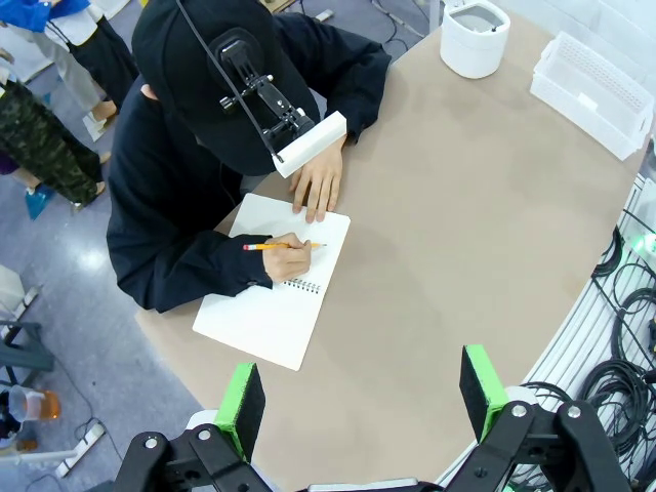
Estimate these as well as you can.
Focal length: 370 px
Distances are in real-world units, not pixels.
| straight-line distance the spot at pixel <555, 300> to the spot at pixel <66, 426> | 2154 millimetres. |
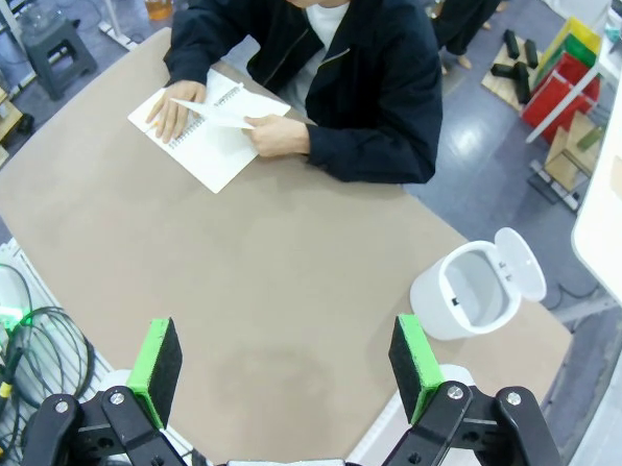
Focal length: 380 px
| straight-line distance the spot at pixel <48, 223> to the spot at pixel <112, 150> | 198 millimetres. |
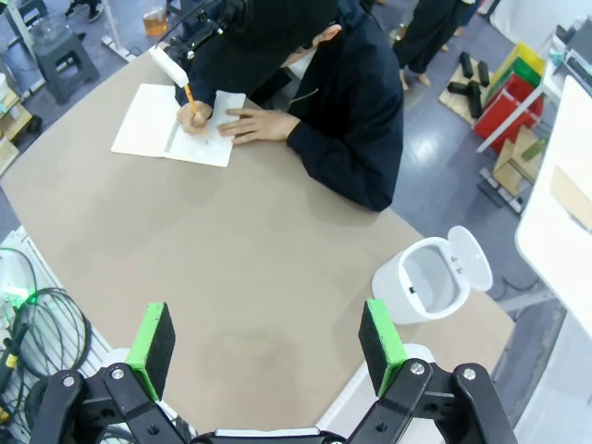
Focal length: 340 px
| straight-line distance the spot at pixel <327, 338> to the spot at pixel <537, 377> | 1691 millimetres. |
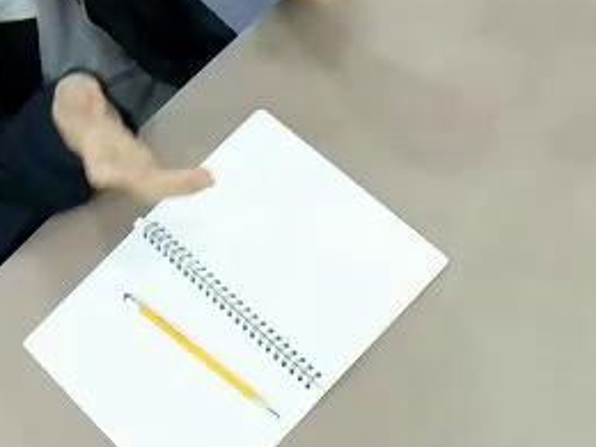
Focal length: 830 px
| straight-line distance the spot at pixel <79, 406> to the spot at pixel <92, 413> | 13 millimetres. |
